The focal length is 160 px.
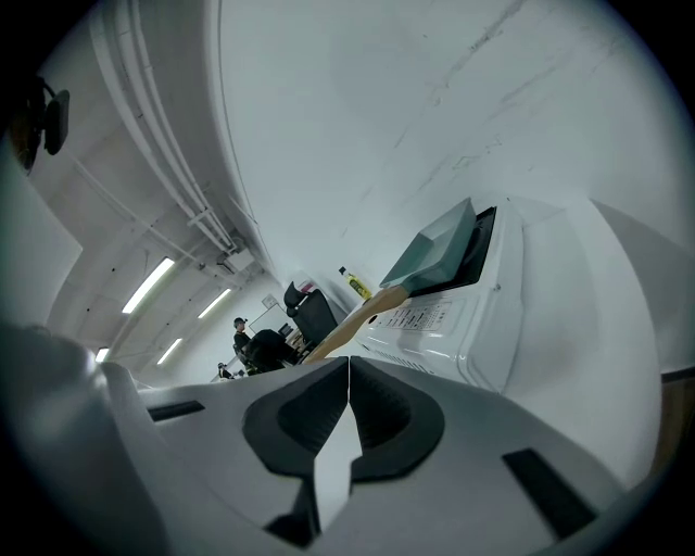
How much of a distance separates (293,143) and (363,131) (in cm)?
34.2

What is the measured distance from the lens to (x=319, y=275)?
1.572m

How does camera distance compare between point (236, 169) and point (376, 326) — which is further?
point (236, 169)

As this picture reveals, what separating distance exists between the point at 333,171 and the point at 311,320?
1519mm

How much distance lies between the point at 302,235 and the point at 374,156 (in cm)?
86.6

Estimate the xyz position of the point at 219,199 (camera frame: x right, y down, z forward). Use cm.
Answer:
(-275.2, -167.2, 264.9)

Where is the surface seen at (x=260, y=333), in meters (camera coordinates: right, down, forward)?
(-1.381, 0.824, 2.198)

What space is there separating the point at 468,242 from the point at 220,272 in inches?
213.28

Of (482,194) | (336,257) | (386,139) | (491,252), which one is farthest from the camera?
(336,257)

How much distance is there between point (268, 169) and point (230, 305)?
5.476 meters

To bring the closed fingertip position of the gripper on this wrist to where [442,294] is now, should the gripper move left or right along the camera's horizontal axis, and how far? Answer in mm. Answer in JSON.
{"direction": "right", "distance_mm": 129}

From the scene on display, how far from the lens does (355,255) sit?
80.8cm

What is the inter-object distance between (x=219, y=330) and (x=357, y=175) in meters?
6.094

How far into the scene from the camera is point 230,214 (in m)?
2.974

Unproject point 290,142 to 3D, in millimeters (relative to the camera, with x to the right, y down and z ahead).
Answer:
(-240, -534, 505)

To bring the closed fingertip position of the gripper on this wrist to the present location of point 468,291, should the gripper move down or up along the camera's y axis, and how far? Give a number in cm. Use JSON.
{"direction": "up", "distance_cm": 3.9}

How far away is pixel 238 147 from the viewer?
801 mm

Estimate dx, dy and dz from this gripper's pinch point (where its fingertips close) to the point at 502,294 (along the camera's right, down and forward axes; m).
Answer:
(0.167, -0.036, 0.030)

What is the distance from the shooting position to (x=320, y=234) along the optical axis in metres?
0.903

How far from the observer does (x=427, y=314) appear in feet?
0.641

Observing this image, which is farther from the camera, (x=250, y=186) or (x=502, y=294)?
(x=250, y=186)

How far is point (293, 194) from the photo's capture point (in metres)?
0.789

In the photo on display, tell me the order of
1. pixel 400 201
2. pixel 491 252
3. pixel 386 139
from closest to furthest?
1. pixel 491 252
2. pixel 386 139
3. pixel 400 201

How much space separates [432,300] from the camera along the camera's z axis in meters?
0.211

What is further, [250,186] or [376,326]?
[250,186]

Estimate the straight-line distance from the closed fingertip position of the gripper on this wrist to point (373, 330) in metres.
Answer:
0.190

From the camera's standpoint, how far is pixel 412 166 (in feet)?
1.045
